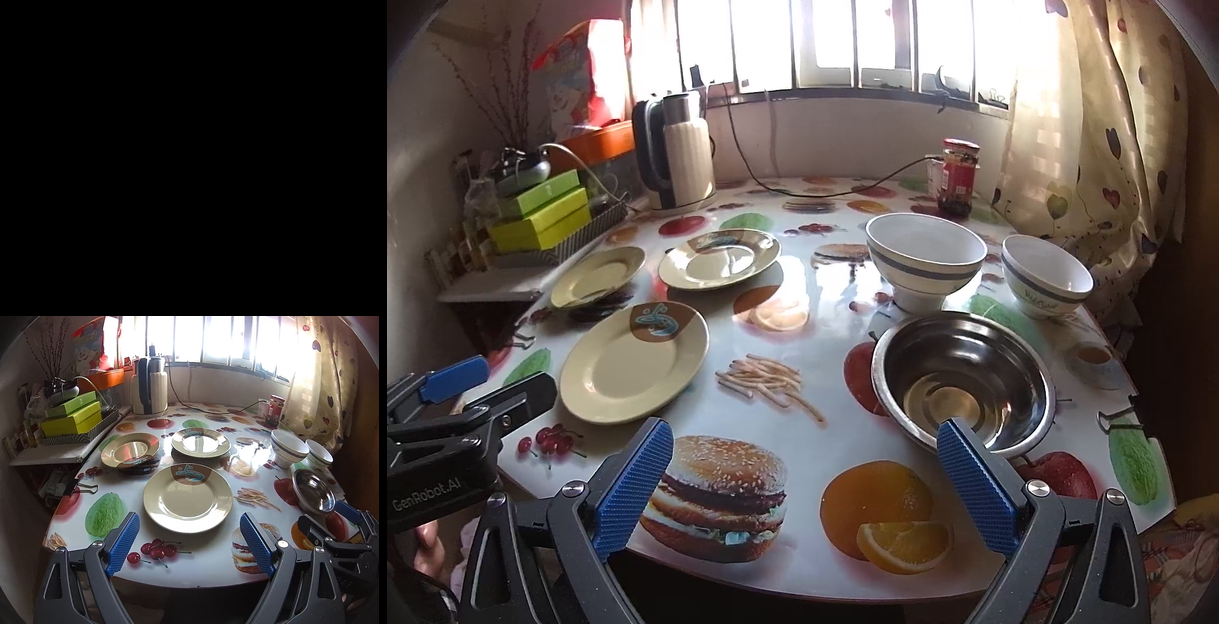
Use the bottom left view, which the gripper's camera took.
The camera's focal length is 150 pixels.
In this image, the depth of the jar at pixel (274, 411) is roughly 0.492 meters.
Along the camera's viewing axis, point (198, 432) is 0.398 meters out.
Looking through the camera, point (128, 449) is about 0.337 meters away.
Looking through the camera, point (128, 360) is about 0.553 meters away.
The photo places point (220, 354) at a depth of 0.537 meters.
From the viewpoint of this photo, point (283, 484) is 0.276 meters away.
